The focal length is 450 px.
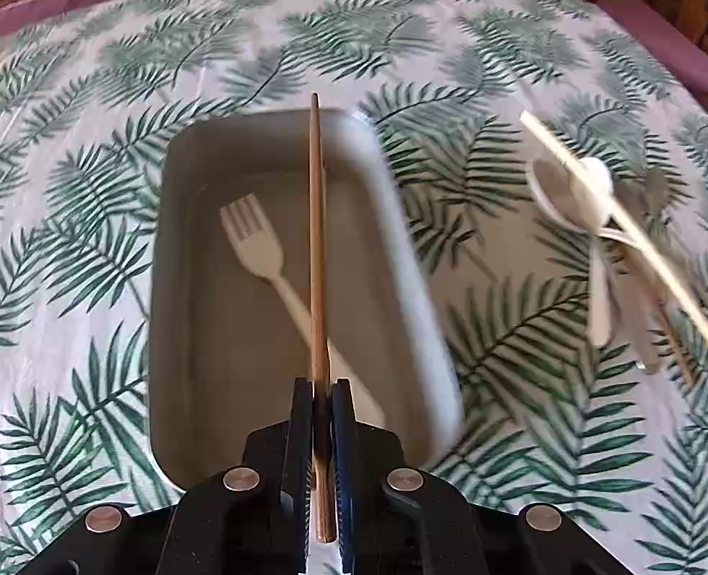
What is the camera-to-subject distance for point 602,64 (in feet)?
1.497

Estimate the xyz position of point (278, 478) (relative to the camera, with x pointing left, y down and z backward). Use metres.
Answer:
(0.015, 0.038, -0.082)

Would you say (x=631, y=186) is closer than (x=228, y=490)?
No

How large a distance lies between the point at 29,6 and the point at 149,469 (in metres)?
1.220

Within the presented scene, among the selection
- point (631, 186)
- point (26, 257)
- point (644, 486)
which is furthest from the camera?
point (631, 186)

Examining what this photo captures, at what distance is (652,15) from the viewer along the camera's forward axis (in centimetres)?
94.5

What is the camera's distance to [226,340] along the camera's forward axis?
9.00 inches

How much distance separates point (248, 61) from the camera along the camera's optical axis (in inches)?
14.70

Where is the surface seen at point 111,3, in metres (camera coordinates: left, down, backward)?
(0.333, -0.401, -0.462)

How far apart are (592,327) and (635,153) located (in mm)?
230

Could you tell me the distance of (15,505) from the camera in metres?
0.165

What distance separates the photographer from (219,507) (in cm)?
7.1

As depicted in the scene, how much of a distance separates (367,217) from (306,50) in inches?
8.81

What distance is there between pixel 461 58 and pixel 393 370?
34.3 centimetres

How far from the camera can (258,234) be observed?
0.250 metres

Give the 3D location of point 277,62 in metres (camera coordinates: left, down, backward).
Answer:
(0.069, -0.211, -0.374)

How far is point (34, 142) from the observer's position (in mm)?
304

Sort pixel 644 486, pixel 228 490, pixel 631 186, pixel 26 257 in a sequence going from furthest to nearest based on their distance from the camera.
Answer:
pixel 631 186
pixel 26 257
pixel 644 486
pixel 228 490

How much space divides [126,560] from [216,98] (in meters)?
0.357

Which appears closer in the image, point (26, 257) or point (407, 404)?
point (407, 404)

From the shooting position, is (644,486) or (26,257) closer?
(644,486)

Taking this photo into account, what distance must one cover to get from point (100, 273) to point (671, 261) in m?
0.415

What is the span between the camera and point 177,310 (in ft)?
0.699
